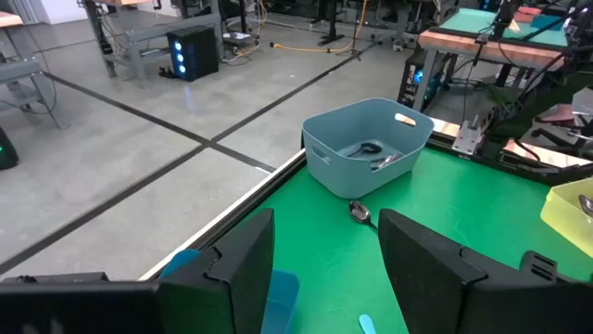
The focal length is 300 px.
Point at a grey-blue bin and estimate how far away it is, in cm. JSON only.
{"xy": [363, 122], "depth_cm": 75.8}
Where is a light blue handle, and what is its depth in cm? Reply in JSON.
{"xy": [365, 319], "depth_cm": 41.9}
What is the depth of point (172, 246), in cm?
151.0
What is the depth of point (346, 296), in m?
0.449
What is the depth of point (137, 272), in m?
1.393
